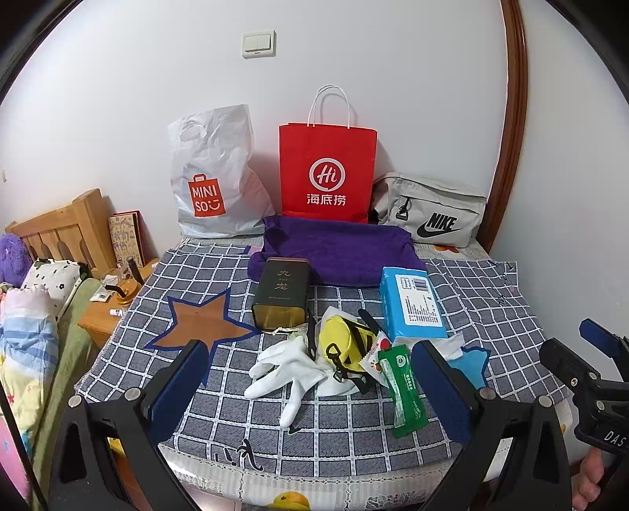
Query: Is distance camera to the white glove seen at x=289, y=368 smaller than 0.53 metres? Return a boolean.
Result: true
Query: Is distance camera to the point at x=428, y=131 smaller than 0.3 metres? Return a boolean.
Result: false
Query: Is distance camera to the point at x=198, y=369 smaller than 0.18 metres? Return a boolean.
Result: true
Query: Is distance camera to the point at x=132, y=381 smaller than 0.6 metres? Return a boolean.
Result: true
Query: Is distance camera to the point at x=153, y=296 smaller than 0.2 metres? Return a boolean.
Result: false
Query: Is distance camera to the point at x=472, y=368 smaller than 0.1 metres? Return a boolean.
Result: false
